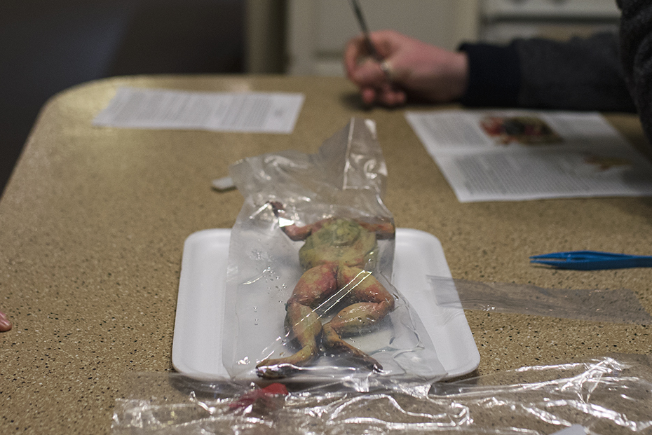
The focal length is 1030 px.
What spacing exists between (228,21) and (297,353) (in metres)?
4.21

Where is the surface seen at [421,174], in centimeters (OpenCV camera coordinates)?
(11, -5, 114)

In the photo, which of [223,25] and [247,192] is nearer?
[247,192]

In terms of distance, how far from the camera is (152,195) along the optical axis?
42.4 inches

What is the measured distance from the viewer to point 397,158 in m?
1.18

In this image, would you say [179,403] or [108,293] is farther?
[108,293]

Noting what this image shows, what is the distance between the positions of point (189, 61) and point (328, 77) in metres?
2.83

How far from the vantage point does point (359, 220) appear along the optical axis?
931 millimetres

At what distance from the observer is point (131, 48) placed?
438 centimetres

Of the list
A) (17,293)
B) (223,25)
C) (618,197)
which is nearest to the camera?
(17,293)

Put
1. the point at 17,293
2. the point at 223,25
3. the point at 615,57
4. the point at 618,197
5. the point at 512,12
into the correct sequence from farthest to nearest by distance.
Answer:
the point at 223,25, the point at 512,12, the point at 615,57, the point at 618,197, the point at 17,293

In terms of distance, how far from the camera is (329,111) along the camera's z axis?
1.33 metres

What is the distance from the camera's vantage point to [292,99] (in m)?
1.38

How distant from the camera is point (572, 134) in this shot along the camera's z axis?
1270 millimetres

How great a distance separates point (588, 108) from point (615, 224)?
353 mm

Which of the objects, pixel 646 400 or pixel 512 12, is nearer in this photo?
pixel 646 400

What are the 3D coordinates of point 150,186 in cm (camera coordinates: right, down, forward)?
(-19, -3, 110)

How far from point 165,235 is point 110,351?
0.21 meters

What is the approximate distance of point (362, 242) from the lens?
0.89 m

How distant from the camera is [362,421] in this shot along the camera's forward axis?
2.31ft

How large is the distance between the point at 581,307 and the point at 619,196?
266mm

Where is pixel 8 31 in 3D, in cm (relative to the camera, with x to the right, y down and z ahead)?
(-139, -81, 449)

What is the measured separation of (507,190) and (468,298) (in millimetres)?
253
